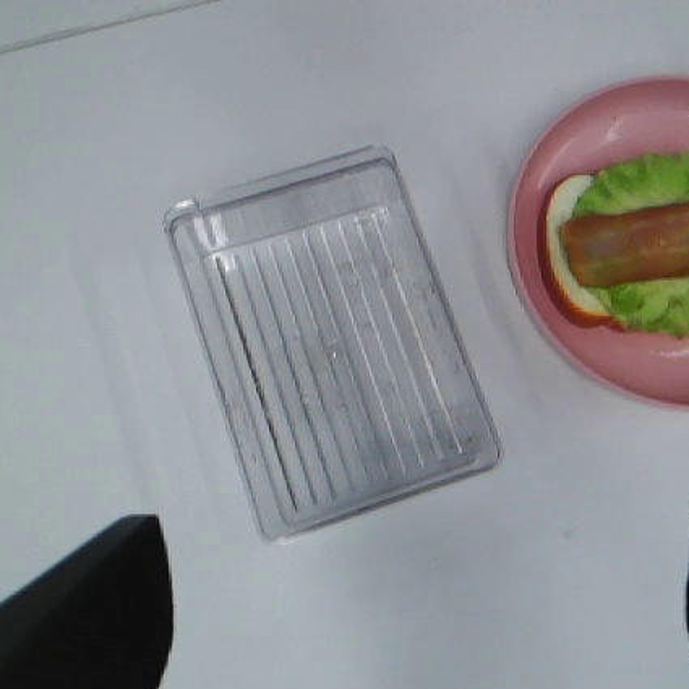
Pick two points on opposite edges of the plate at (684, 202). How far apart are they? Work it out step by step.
Physical span ≈ 20.0 cm
Edge pixels: (684, 78), (684, 406)
Apparent span = 406 - 78 = 328 px
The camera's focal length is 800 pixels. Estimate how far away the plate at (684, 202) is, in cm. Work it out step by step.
Distance from the camera = focal length · physical span / apparent span = 800 · 20.0 / 328 = 48.8 cm
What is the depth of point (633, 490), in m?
0.466
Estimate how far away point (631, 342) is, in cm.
48.0
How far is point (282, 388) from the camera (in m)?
0.468
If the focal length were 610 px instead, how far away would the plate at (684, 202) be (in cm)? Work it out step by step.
Distance from the camera = focal length · physical span / apparent span = 610 · 20.0 / 328 = 37.2 cm
